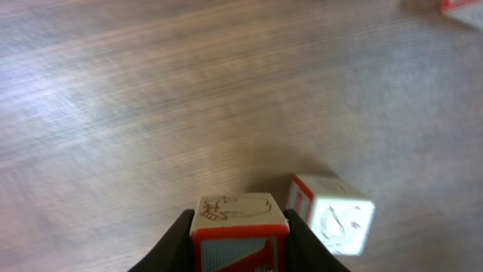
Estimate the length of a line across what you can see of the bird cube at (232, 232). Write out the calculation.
True size ≈ 3.0 cm
Opposite edges: (190, 232), (288, 232)
Apparent size = 288 − 190 = 98 px
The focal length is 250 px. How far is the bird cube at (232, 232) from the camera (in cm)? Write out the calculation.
Distance from the camera = focal length × true size / apparent size = 250 × 3.0 / 98 = 7.7 cm
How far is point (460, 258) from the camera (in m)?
0.169
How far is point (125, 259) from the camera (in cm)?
13.6
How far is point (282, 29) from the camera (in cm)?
12.0
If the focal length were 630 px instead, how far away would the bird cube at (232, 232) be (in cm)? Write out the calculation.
Distance from the camera = focal length × true size / apparent size = 630 × 3.0 / 98 = 19.3 cm
